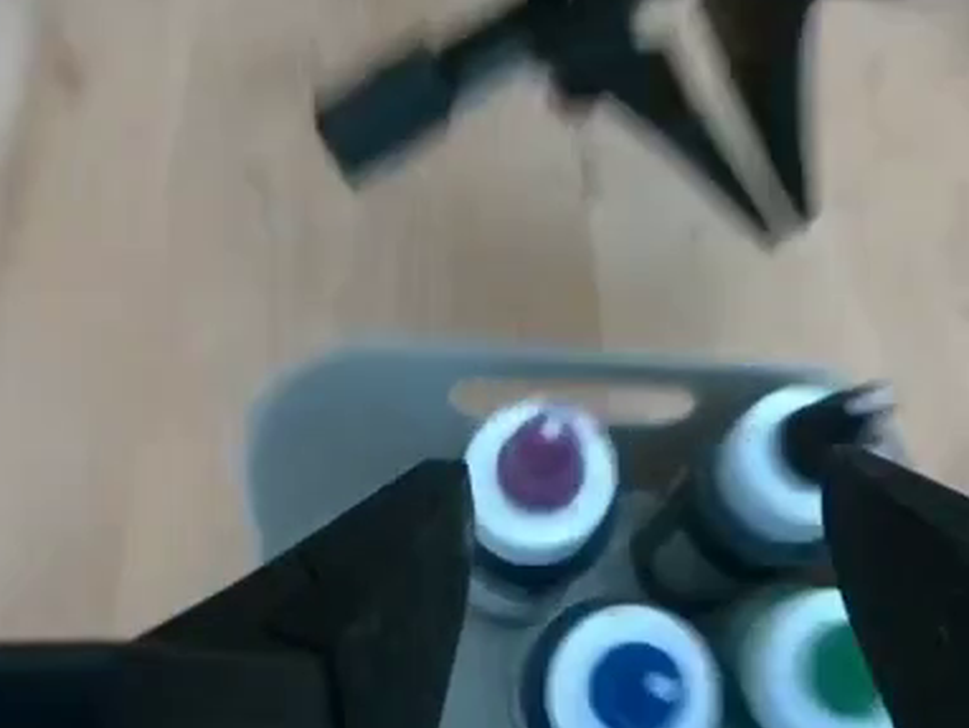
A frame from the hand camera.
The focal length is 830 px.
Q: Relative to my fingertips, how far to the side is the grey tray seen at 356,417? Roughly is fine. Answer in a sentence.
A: Taken left-right from the claw, the grey tray seen at 356,417 is located 6 cm to the left.
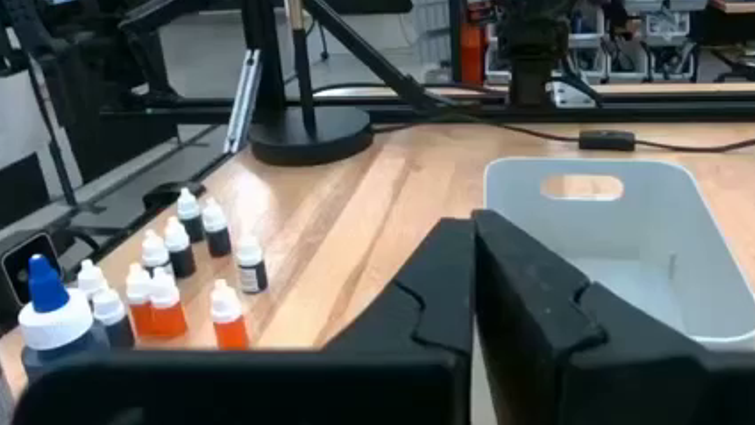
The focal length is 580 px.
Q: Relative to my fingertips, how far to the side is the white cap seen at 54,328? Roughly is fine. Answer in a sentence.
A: Taken left-right from the claw, the white cap seen at 54,328 is located 17 cm to the left.
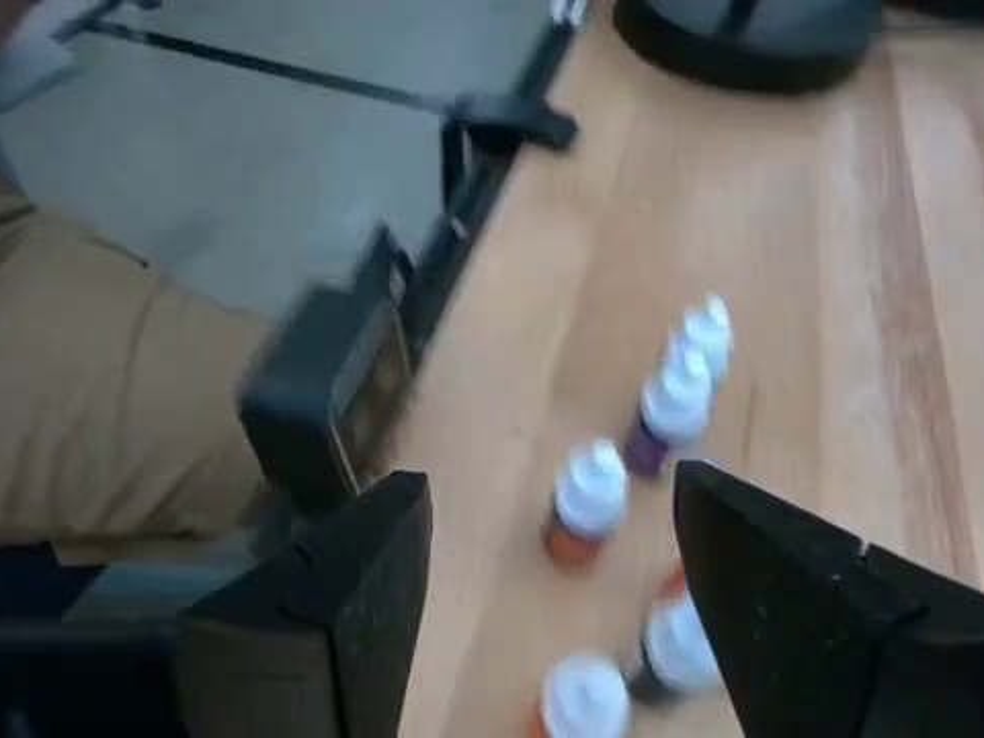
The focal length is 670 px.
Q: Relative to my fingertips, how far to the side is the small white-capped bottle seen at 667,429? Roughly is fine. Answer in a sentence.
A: Taken left-right from the claw, the small white-capped bottle seen at 667,429 is located 4 cm to the right.
